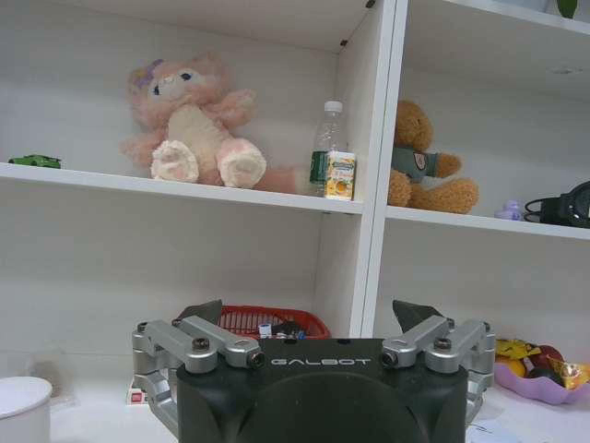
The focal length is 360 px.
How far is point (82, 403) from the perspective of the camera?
0.544 metres

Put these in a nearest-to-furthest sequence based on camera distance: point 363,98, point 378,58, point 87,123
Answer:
point 378,58 < point 363,98 < point 87,123

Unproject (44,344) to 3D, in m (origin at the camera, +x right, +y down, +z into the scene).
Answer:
(-0.481, 0.235, 0.699)

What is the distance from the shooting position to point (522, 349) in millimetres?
767

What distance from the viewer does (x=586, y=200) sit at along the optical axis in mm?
691

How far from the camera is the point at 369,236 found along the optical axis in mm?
553

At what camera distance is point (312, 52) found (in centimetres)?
76.2

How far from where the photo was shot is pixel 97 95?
696 mm

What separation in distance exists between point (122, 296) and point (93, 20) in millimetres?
541

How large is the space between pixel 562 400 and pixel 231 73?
912 millimetres

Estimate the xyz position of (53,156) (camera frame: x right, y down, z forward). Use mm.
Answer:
(-455, -131, 687)

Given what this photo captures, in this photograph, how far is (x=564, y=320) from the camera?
0.906 meters

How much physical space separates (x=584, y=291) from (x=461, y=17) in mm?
765

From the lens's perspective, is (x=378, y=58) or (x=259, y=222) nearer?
(x=378, y=58)

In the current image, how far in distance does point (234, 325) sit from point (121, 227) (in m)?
0.302

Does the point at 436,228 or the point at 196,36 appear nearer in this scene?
the point at 196,36

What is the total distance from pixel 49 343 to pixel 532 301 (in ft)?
3.579

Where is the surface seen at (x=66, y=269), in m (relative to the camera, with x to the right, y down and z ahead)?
(-0.438, 0.089, 0.701)

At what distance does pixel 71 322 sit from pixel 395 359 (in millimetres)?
760

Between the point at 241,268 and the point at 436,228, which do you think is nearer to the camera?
the point at 241,268

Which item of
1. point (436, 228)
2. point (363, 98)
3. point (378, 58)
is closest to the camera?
point (378, 58)

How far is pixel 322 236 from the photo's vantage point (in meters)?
0.761

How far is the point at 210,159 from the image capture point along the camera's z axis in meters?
0.608
